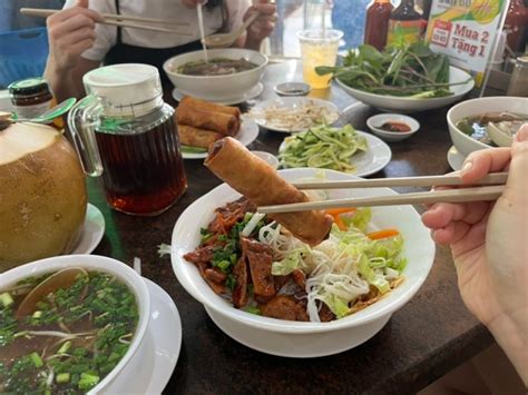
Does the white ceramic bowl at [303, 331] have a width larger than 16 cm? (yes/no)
Yes.
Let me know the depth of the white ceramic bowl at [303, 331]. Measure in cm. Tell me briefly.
Approximately 49.6 cm.
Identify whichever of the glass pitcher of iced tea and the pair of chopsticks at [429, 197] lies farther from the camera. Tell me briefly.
the glass pitcher of iced tea
